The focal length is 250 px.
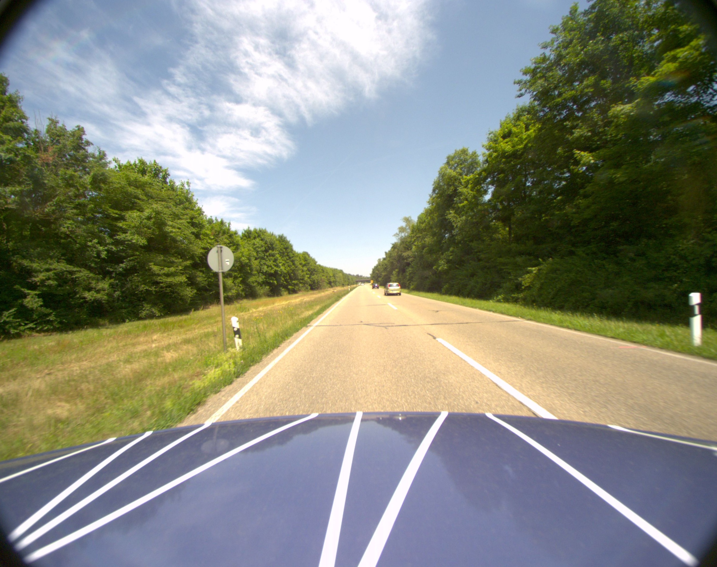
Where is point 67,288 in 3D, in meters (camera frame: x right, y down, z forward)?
(-16.45, 0.12, 14.18)

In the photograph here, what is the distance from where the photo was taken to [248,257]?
37930 mm

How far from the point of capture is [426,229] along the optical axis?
37.5 metres

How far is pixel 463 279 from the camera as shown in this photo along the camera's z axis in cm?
2356

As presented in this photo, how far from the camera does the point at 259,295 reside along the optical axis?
4415 cm

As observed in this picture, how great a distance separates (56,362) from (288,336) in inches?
276

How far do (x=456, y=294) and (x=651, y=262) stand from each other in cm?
1499

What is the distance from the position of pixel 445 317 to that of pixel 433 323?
1540mm

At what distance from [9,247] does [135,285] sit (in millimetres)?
6150

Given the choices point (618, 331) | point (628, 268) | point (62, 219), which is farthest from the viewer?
point (62, 219)

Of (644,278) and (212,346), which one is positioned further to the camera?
(644,278)

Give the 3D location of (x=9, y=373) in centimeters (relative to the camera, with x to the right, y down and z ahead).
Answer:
(-927, 229, 667)

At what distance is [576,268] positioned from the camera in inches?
497

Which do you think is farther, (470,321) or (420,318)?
(420,318)

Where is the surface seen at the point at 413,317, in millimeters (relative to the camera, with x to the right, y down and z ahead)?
(2490, 1440, 11716)

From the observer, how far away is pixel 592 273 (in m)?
12.1

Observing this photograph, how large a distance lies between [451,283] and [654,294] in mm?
17292

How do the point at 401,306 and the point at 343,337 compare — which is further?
the point at 401,306

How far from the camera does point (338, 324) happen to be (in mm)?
10198

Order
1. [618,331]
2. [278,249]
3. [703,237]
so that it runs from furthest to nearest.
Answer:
[278,249], [703,237], [618,331]

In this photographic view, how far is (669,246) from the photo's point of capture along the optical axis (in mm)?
8709

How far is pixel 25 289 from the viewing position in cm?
1328

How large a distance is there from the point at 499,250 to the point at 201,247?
2814 centimetres
